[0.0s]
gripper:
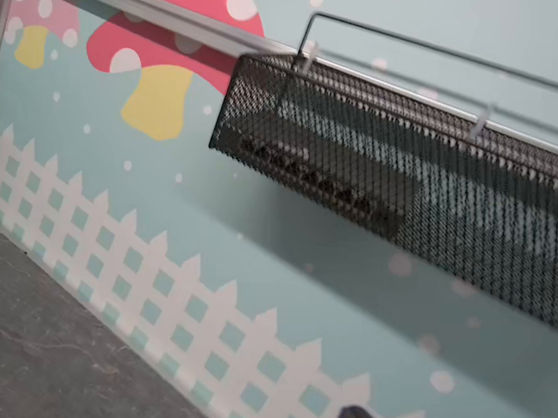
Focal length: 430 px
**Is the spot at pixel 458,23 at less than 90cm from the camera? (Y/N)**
Y

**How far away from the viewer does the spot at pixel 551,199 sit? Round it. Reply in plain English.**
The camera is separated from the spot at pixel 551,199 by 33cm.

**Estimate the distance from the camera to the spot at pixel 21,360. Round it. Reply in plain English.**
The camera's distance to the spot at pixel 21,360 comes out to 46cm.

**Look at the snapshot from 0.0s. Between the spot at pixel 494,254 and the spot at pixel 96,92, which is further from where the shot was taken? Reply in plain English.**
Of the spot at pixel 96,92 and the spot at pixel 494,254, the one farther from the camera is the spot at pixel 96,92.

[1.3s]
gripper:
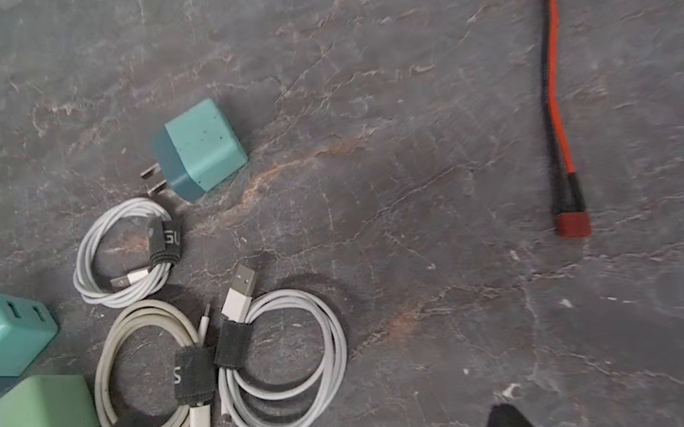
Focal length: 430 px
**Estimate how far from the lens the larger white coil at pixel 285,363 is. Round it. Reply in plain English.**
The camera sees the larger white coil at pixel 285,363 at a depth of 23cm.

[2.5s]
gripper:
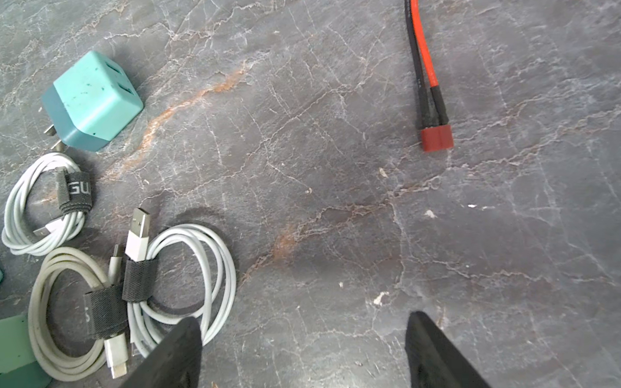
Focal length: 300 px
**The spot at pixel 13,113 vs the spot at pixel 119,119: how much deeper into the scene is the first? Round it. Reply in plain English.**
In this image, the spot at pixel 13,113 is behind the spot at pixel 119,119 by roughly 3cm.

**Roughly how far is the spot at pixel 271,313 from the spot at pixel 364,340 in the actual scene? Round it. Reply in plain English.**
The segment joining the spot at pixel 271,313 and the spot at pixel 364,340 has a length of 5cm.

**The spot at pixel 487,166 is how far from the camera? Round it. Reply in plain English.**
From where the picture was taken, the spot at pixel 487,166 is about 15cm away.

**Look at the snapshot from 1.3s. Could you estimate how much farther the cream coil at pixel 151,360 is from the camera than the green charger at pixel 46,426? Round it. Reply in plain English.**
Subtracting the depth of the green charger at pixel 46,426 from that of the cream coil at pixel 151,360 gives 4cm.

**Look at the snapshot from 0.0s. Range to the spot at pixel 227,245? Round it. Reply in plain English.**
The distance from the camera to the spot at pixel 227,245 is 58cm.

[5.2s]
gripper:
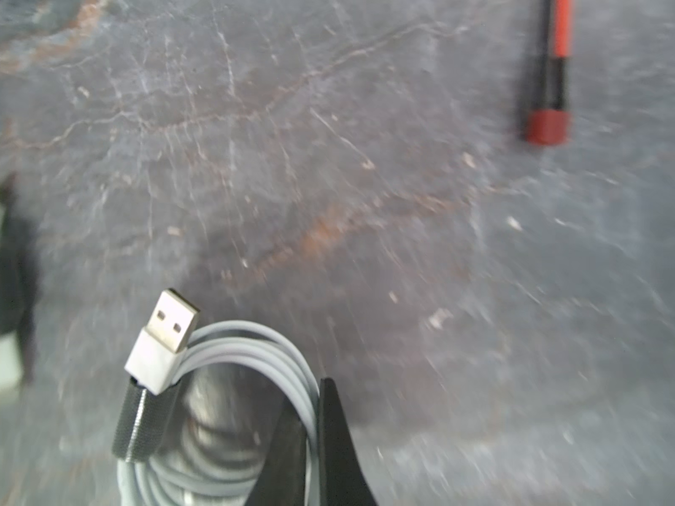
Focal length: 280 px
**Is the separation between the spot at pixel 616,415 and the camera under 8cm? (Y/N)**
N

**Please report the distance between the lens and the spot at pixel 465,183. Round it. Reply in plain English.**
Looking through the camera, the spot at pixel 465,183 is about 12cm away.

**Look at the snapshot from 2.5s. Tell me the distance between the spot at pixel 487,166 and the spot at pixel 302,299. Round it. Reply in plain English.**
distance from the spot at pixel 487,166 to the spot at pixel 302,299 is roughly 11cm

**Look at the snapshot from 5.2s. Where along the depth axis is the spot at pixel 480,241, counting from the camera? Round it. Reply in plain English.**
Measured from the camera, the spot at pixel 480,241 is 12cm away.

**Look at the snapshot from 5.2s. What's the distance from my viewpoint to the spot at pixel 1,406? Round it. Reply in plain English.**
The z-distance from the camera to the spot at pixel 1,406 is 9cm.

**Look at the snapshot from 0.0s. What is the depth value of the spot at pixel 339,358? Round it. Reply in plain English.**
Measured from the camera, the spot at pixel 339,358 is 56cm away.

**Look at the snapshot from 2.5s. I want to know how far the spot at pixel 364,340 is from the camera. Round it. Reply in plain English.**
Seen from the camera, the spot at pixel 364,340 lies at a depth of 16cm.

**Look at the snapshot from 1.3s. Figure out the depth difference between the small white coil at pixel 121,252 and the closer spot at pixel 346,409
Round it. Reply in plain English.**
The extra depth of the small white coil at pixel 121,252 over the spot at pixel 346,409 is 5cm.

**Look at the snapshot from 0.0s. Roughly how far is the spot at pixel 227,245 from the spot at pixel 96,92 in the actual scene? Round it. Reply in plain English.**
Between the spot at pixel 227,245 and the spot at pixel 96,92, the distance is 30cm.

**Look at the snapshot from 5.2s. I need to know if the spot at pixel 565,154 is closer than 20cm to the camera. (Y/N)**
Y

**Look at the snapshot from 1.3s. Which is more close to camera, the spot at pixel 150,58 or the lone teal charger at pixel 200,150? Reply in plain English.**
Between the spot at pixel 150,58 and the lone teal charger at pixel 200,150, the one closer to the camera is the lone teal charger at pixel 200,150.

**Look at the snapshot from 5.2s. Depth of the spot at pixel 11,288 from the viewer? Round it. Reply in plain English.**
The range from the camera to the spot at pixel 11,288 is 8cm.

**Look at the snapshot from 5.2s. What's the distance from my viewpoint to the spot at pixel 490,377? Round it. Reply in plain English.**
The depth at the spot at pixel 490,377 is 12cm.

